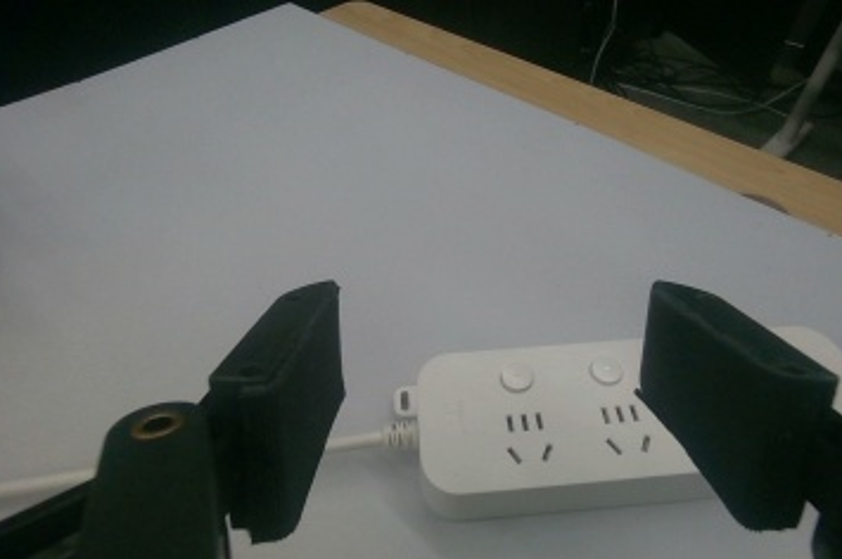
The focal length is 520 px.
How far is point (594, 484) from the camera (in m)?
0.20
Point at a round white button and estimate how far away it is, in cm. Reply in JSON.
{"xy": [515, 375], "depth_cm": 23.5}
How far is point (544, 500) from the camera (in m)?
0.21
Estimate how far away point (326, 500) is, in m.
0.23
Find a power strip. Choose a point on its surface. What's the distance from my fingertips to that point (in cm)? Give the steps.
Where the fingertips would meet: pixel (476, 313), depth ≈ 11.2 cm
Power strip: pixel (541, 437), depth ≈ 21.6 cm
Ahead = object depth - fingertip depth = 21.6 - 11.2 = 10.4 cm
Right of the fingertips ≈ 3.6 cm
Down from the fingertips ≈ 5.8 cm
Distance = √(ahead² + right² + down²) = √(10.4² + 3.6² + 5.8²) = 12.4 cm
